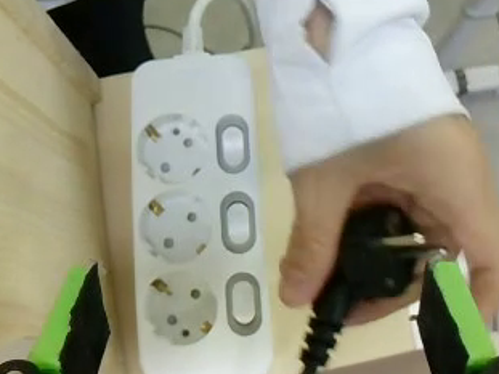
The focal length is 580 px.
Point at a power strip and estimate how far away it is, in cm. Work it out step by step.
Pixel: (199, 247)
Edge pixels: (134, 223), (260, 214)
Span in pixels = √((260 − 134)² + (223 − 214)²) = 126 px
Actual span ≈ 6.9 cm
Distance from the camera = focal length × actual span ÷ span in pixels = 580 × 6.9 ÷ 126 = 31.8 cm
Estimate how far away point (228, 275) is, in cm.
28.7
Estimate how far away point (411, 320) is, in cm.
31.2
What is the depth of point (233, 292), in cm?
28.5
